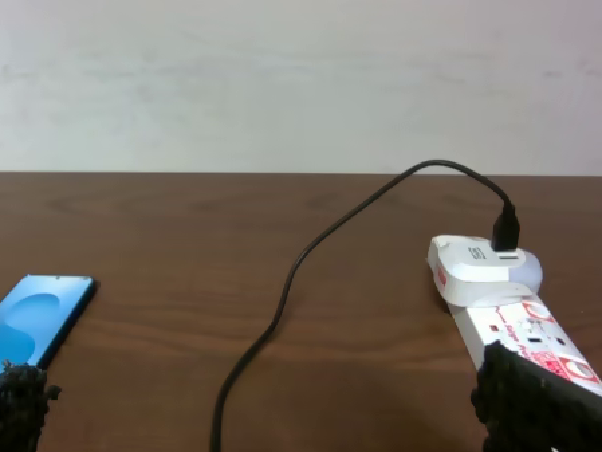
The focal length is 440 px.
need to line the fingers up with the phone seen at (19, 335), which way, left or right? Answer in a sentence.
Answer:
Measured against the claw, the phone seen at (19, 335) lies left.
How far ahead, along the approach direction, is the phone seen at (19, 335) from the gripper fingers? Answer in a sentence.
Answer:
The gripper's remaining advance to be level with the phone seen at (19, 335) is 20.5 centimeters.
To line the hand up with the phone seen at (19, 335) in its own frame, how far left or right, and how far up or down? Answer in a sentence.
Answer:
It's 18.0 centimeters to the left and 13.9 centimeters down in the gripper's frame.
